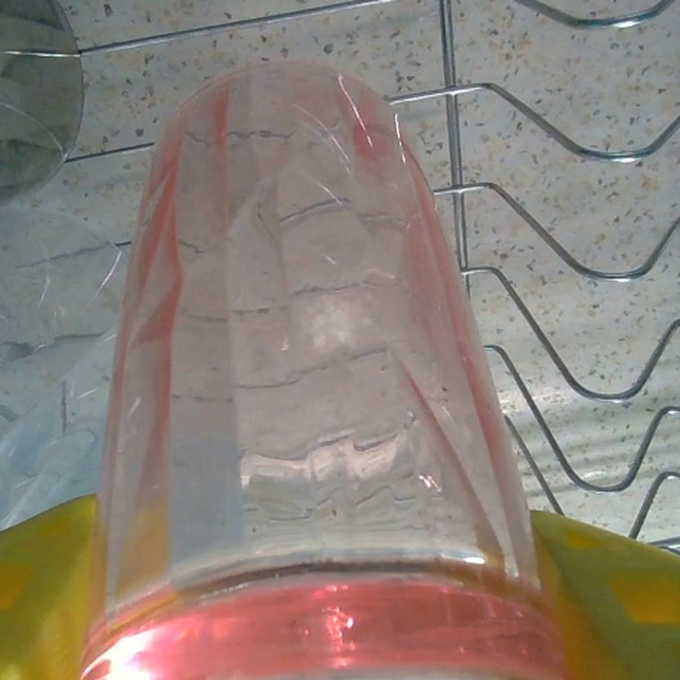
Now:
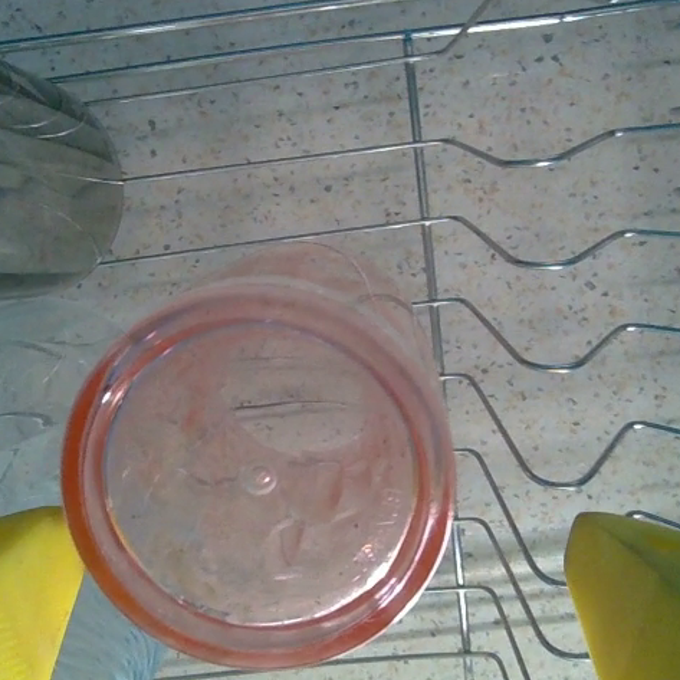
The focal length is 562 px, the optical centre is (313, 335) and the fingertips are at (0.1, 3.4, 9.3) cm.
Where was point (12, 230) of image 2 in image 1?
out of view
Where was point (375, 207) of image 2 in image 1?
[385, 71]
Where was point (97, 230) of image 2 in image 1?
[55, 120]
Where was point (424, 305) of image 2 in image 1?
[447, 192]
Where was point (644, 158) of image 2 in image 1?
out of view
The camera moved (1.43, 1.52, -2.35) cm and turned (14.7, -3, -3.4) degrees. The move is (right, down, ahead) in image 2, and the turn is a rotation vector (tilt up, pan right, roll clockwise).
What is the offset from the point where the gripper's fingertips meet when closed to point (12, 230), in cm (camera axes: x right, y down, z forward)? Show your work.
Same point in image 1: out of view, so can't triangulate
Depth by eye ≈ 15.5 cm
Right of the camera = (x - centre x) * depth / focal length = (12 - 313) * 15.5 / 562 = -8.3 cm
Down from the camera = (y - centre y) * depth / focal length = (230 - 335) * 15.5 / 562 = -2.9 cm
Offset = (right, down, depth) - fingertips = (-8.3, -2.9, 15.5) - (0.1, 3.4, 9.3) = (-8.4, -6.3, 6.2) cm
Would the fingertips close on that exact spot? no
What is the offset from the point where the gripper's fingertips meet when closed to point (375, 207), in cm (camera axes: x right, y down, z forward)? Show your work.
Same point in image 1: (385, 71)
Lens distortion: small
Without the rotation = (385, 71) rotated by (-14.7, 3, 3.4) degrees = (419, 235)
Disparity in x = 419 - 375 = 44 px
Pixels from centre = 419 - 313 = 106 px
Depth = (focal length * move right - pixels from centre * move ahead) / disparity = (562 * 1.43 - 106 * (-2.35)) / 44 = (803.66 - (-249.1)) / 44 = 1052.76 / 44 = 23.9 cm
Right of the camera = (x - centre x) * depth / focal length = (375 - 313) * 23.9 / 562 = 2.6 cm
Down from the camera = (y - centre y) * depth / focal length = (207 - 335) * 23.9 / 562 = -5.4 cm
Offset = (right, down, depth) - fingertips = (2.6, -5.4, 23.9) - (0.1, 3.4, 9.3) = (2.5, -8.8, 14.6) cm
Would the fingertips close on that exact spot? no
